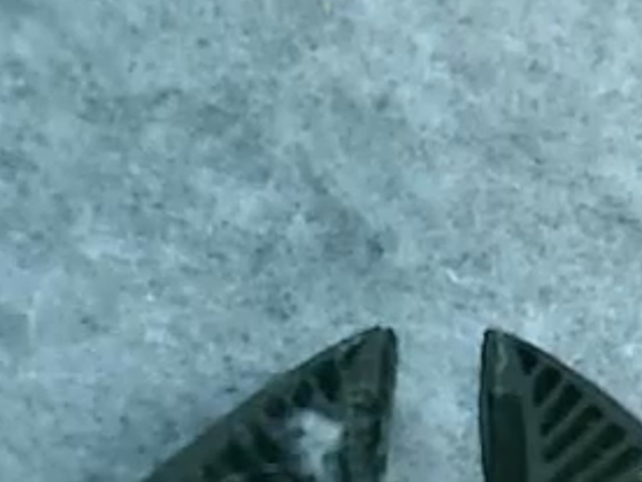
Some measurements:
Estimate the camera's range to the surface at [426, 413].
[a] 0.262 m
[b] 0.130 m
b
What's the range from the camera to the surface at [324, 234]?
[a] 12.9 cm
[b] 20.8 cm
a
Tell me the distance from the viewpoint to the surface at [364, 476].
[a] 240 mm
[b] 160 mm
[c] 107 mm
c
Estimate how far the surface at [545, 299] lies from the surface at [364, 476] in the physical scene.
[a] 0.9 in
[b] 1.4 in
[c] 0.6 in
b
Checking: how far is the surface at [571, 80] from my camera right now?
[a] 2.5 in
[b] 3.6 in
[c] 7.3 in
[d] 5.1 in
d
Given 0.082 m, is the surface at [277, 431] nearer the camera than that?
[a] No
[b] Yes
a
